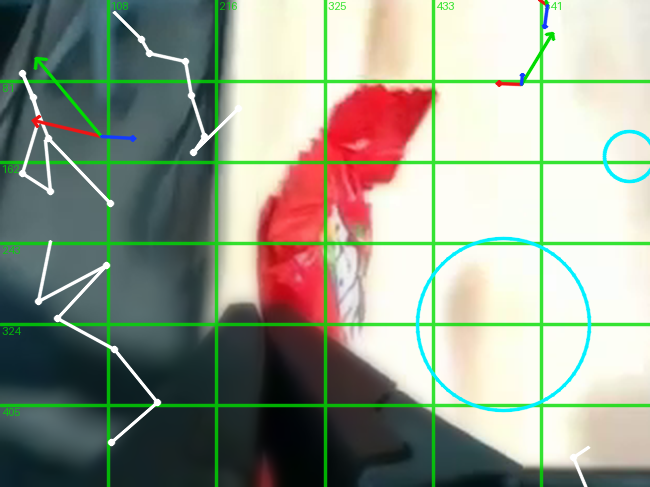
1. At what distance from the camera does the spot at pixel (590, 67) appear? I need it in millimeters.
358
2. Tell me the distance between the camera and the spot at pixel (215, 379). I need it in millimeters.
77
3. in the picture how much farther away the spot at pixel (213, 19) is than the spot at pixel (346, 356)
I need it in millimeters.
437
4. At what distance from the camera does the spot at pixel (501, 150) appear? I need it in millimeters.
361
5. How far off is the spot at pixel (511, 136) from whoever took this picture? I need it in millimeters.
362
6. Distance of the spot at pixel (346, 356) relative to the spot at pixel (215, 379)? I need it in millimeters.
18
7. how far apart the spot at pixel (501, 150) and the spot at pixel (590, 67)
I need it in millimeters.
58
